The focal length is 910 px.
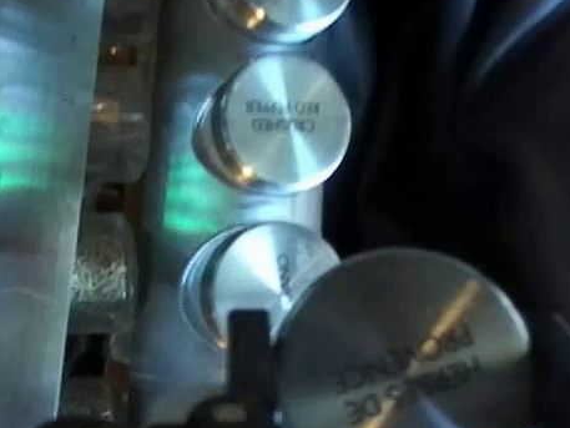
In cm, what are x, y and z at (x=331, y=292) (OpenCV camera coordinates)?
(0.8, 1.4, 15.8)

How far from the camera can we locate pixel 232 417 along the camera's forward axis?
12.2cm

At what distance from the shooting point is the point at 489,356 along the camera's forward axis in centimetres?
15.5

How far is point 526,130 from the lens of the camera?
0.430 metres

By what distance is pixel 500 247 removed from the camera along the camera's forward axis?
429 millimetres

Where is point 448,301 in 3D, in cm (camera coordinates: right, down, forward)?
(2.8, 1.5, 15.7)

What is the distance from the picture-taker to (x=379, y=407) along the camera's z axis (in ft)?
0.501

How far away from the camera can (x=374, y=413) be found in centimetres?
15.2

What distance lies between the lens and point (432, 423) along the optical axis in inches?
5.98

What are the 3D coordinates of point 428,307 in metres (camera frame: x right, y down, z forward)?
(0.024, 0.016, 0.157)

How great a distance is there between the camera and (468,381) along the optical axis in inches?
6.04

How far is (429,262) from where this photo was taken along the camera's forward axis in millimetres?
159
